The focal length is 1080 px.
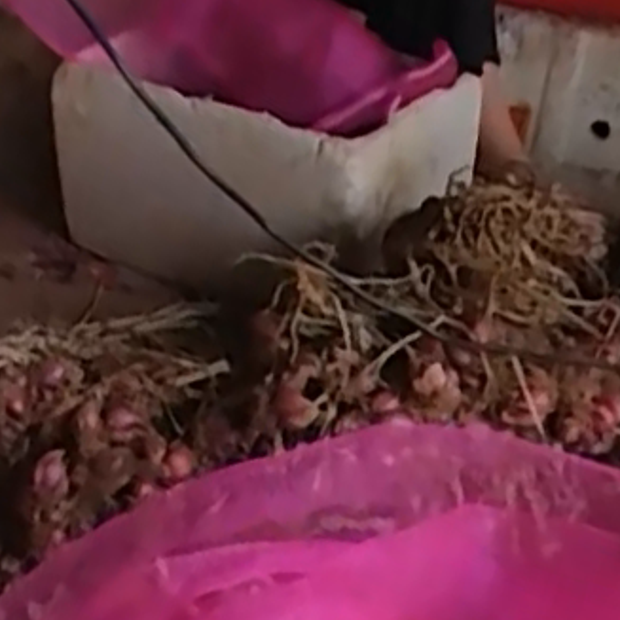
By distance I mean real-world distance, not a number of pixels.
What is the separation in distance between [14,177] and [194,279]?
19.03 inches

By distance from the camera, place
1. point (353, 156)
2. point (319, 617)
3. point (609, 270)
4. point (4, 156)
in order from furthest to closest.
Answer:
point (4, 156), point (353, 156), point (609, 270), point (319, 617)

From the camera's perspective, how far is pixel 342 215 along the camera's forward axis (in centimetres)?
124.5

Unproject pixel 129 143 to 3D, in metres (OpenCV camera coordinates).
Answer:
(-0.224, -0.207, 1.350)

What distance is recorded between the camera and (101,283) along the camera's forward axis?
1.450 meters

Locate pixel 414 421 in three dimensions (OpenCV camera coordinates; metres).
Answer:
(0.090, 0.096, 0.929)

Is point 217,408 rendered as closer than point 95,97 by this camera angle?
Yes

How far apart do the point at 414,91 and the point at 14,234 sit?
0.604 m

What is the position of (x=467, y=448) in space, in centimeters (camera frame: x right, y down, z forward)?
(13.5, 11.9, 92.6)

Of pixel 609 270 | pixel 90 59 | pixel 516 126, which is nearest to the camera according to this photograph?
pixel 609 270

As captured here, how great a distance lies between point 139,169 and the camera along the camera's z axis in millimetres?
1357

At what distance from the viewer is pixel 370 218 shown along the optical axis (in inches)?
48.49

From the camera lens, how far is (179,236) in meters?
1.349

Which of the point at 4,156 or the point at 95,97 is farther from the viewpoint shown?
the point at 4,156

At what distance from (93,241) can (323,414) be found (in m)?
0.652

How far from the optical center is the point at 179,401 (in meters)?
1.028

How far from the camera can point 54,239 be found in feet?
5.019

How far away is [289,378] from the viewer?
0.969m

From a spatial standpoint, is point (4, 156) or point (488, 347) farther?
point (4, 156)

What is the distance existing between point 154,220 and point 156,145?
0.350ft

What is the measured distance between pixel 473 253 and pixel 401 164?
0.989ft

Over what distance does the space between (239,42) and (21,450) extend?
0.661m

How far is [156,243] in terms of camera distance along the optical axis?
1.394m
